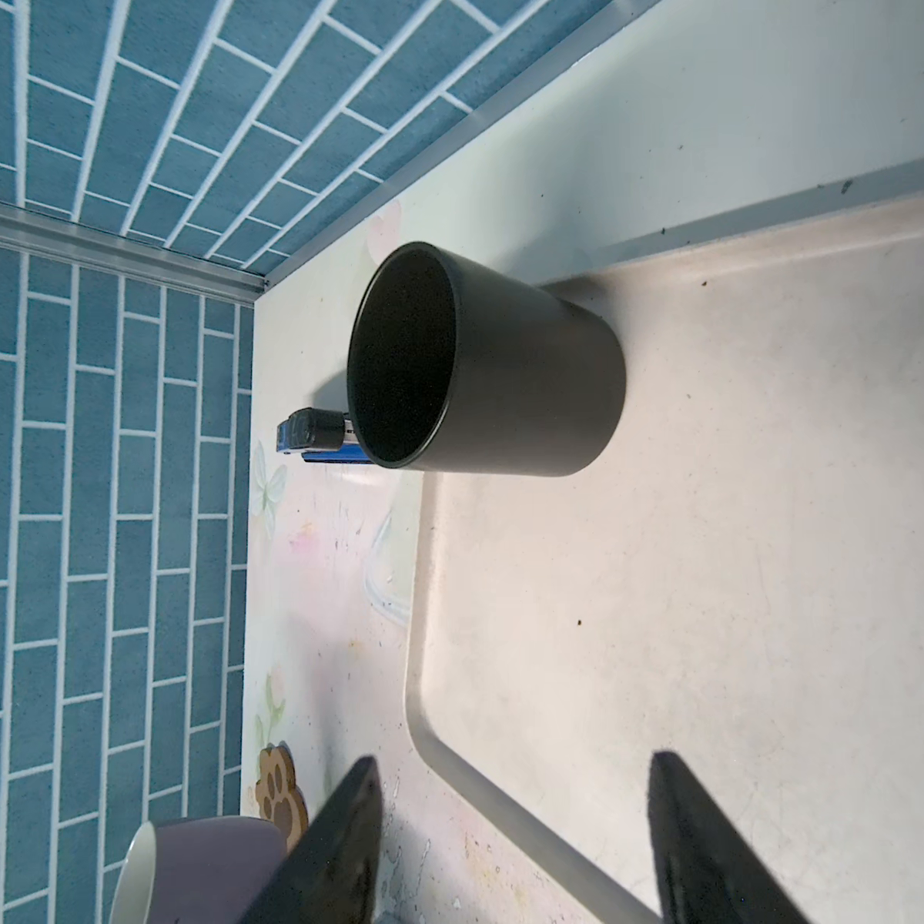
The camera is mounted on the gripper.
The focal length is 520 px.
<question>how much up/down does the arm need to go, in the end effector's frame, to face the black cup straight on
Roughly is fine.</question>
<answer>up: 4 cm</answer>
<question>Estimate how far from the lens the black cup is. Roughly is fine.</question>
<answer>about 18 cm</answer>
